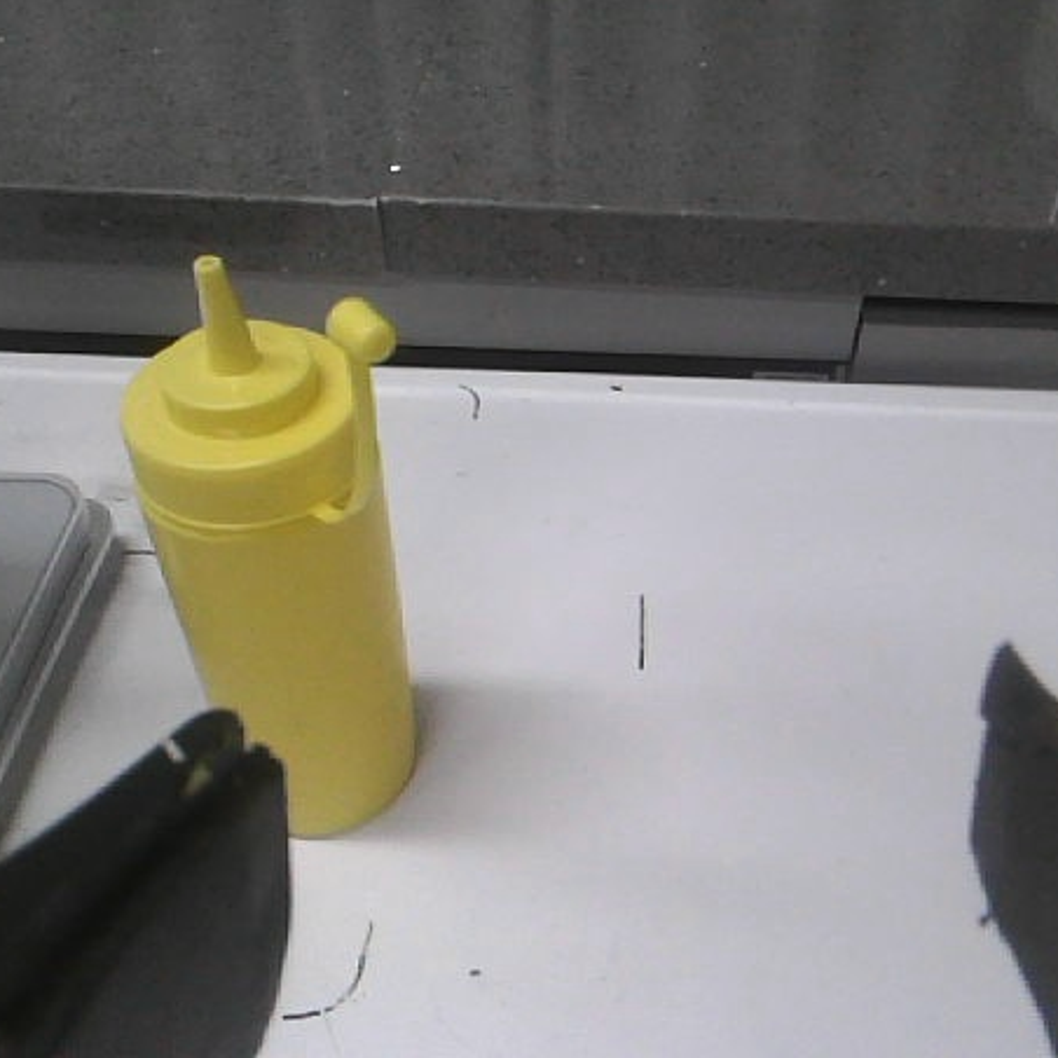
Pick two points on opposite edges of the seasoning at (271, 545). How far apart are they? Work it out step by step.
True size ≈ 5.8 cm
Edge pixels: (157, 552), (388, 539)
Size in pixels = √((388 − 157)² + (552 − 539)²) = 231 px
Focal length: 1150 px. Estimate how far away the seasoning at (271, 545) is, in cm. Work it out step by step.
Depth = focal length × true size ÷ size in pixels = 1150 × 5.8 ÷ 231 = 28.9 cm
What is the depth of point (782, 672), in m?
0.43
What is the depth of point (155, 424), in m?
0.28
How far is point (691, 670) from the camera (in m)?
0.43
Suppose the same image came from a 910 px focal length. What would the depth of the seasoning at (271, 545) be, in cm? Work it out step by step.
Depth = focal length × true size ÷ size in pixels = 910 × 5.8 ÷ 231 = 22.8 cm
